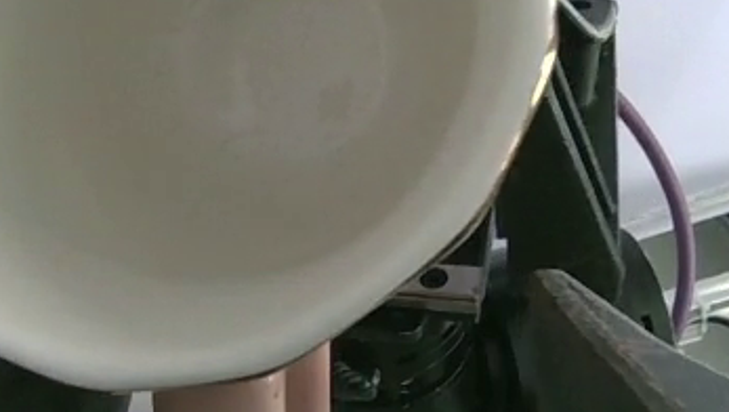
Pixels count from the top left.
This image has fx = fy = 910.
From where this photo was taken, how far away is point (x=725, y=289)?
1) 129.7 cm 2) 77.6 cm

2

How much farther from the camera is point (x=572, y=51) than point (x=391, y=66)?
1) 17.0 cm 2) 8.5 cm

2

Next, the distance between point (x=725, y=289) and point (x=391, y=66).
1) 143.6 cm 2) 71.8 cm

2

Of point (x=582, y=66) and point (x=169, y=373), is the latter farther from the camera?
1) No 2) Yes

1

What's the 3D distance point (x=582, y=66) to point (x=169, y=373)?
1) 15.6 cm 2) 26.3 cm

1

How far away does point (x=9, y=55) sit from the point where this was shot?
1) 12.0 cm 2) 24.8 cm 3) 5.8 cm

1

